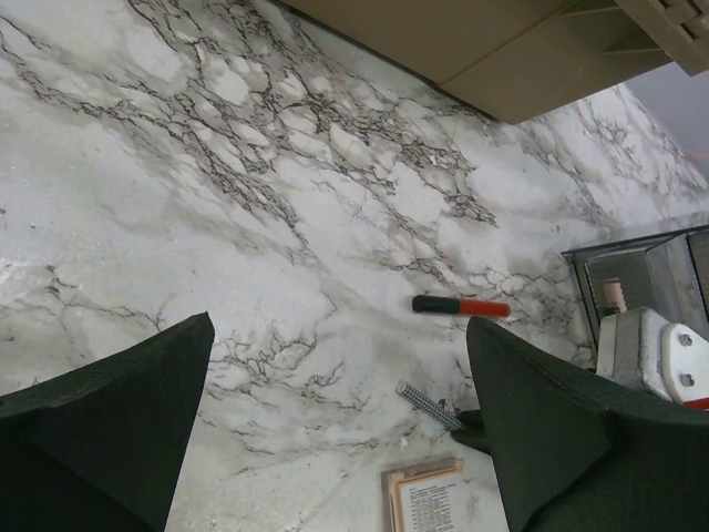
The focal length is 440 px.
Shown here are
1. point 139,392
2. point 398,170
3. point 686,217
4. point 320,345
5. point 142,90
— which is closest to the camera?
point 139,392

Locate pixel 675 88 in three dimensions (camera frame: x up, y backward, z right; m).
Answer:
(0.265, -0.622, 0.459)

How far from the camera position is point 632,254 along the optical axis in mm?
342

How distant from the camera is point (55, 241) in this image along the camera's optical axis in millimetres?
205

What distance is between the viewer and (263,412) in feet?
0.825

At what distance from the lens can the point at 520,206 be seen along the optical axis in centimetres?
42.6

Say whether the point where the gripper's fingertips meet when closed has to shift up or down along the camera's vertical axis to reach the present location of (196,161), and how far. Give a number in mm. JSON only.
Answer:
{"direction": "up", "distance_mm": 82}

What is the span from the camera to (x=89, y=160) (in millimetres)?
218

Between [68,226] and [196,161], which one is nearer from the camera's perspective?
[68,226]

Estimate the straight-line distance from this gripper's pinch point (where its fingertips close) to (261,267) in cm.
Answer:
12.7

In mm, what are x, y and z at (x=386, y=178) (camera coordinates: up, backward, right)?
(70, -330, 21)

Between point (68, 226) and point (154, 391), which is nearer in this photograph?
point (154, 391)

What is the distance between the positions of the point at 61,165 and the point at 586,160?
0.527 meters

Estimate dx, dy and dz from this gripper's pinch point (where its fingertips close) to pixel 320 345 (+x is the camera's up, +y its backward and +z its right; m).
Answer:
(-0.029, -0.130, -0.017)

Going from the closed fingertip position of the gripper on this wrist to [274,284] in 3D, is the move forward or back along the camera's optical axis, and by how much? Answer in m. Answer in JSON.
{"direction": "forward", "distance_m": 0.118}

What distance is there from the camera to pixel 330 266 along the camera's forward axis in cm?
29.1

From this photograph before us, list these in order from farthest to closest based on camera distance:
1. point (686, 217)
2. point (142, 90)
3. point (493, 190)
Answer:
point (686, 217)
point (493, 190)
point (142, 90)

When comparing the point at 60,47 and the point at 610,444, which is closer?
the point at 610,444

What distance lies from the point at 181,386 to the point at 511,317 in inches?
13.03

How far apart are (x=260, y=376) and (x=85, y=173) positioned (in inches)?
5.57

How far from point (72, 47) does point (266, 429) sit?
0.229 meters

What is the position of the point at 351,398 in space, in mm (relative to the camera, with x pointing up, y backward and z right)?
(-84, -286, -4)

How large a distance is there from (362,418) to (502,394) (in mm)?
190

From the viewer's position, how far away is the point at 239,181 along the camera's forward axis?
0.862 ft

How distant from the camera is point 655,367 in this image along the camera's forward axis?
0.598ft

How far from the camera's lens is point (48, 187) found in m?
0.206

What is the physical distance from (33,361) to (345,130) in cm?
23.2
